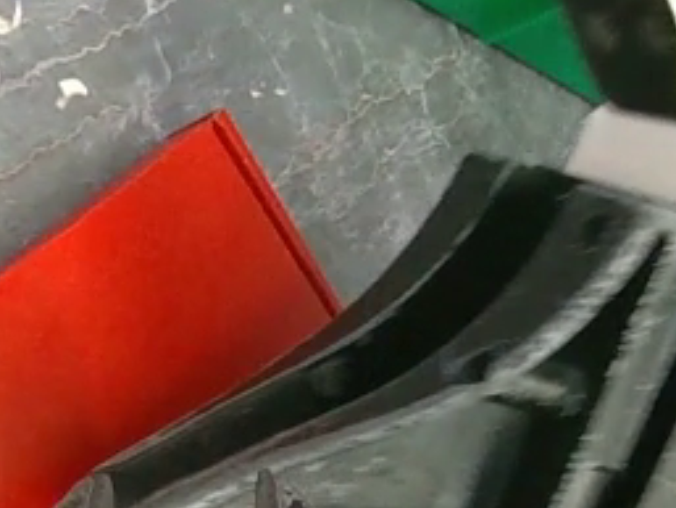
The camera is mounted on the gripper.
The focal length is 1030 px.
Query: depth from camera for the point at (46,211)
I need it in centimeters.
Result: 25.6 centimetres
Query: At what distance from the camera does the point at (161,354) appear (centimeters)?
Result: 24.4 centimetres
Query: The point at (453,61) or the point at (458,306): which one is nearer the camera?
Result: the point at (458,306)
